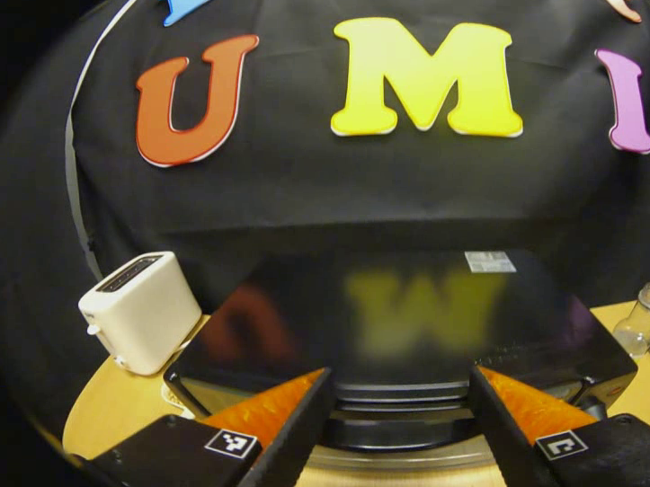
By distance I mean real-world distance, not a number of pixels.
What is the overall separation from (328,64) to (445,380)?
51.8cm

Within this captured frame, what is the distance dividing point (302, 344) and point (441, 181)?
0.37 metres

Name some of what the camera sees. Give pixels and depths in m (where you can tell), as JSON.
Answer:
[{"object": "black electric oven", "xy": [410, 323], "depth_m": 0.180}, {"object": "white toaster", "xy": [141, 312]}, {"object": "small bottle", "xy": [637, 331], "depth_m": 0.145}]

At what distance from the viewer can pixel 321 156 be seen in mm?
450

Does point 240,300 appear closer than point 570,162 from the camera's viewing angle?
Yes

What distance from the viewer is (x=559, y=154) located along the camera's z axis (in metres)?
0.36

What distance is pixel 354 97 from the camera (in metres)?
0.41

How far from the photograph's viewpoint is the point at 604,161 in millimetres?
330

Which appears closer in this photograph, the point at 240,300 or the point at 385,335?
the point at 385,335

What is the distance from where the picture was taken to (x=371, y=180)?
0.45m

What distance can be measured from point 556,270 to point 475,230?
0.22 m

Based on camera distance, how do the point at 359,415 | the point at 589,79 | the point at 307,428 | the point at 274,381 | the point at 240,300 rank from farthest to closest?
the point at 589,79 → the point at 240,300 → the point at 274,381 → the point at 359,415 → the point at 307,428

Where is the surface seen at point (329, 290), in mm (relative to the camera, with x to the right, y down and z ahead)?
(3, 45, 239)

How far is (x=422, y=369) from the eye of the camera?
13.7 centimetres

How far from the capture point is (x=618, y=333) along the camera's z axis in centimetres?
16.7

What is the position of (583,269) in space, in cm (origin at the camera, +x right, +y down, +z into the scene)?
(53.1, 5.7, 41.6)

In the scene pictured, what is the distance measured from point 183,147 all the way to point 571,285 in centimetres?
85.4

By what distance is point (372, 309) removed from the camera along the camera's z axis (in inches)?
7.98
